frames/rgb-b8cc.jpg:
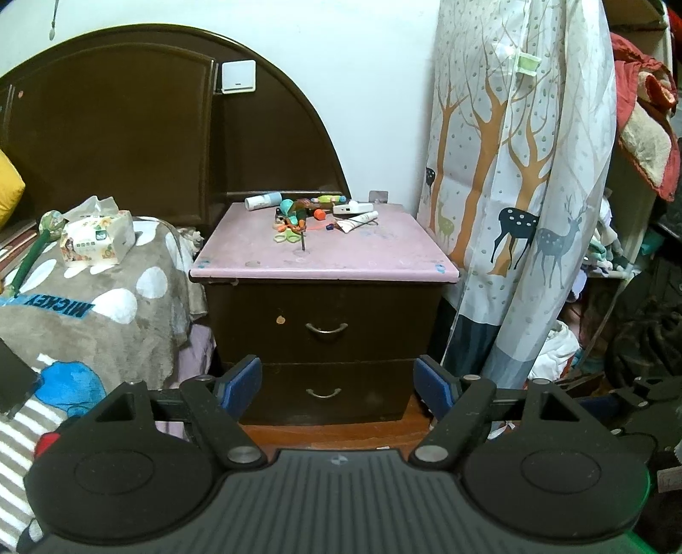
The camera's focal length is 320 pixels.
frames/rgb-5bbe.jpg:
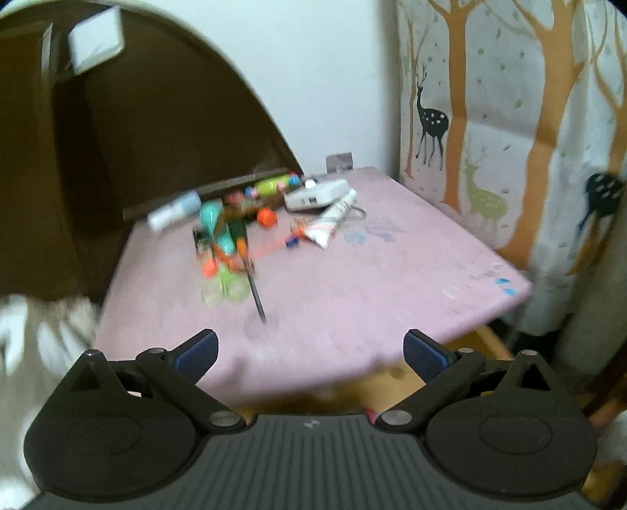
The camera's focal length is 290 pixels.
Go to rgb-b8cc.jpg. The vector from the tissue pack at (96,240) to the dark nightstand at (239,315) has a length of 29.8 cm.
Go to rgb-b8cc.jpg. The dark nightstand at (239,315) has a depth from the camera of 56.6 cm.
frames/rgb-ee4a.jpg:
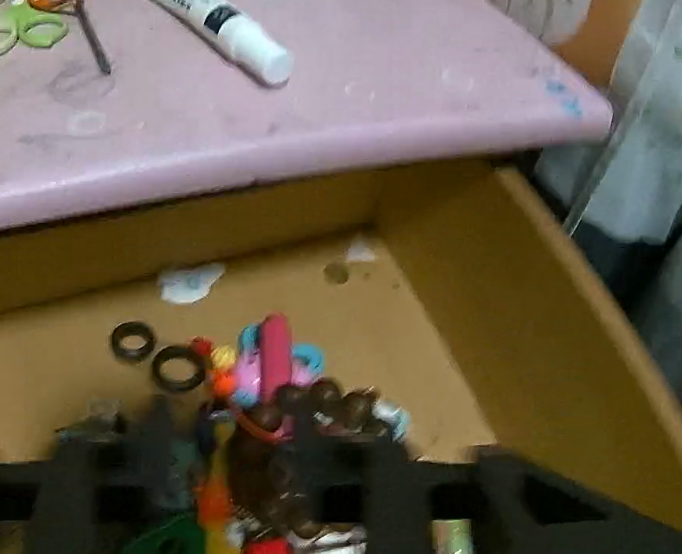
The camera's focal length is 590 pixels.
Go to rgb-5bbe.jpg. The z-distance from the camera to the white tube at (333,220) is 37.3 cm.
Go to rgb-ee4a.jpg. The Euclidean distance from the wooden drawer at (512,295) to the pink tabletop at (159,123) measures 22.7 cm.
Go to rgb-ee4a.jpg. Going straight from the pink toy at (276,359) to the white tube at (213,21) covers 20.2 cm.
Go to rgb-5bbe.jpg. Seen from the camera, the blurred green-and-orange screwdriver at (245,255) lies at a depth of 33.4 cm.
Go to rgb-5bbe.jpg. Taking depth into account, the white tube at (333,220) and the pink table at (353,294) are 12.8 cm apart.
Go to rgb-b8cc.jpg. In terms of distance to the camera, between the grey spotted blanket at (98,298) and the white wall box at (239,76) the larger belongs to the white wall box.
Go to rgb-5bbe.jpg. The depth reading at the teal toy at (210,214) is 38.0 cm.
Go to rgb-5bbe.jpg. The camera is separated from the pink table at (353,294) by 27.7 cm.
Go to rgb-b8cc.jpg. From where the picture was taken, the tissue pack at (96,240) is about 42.3 cm away.
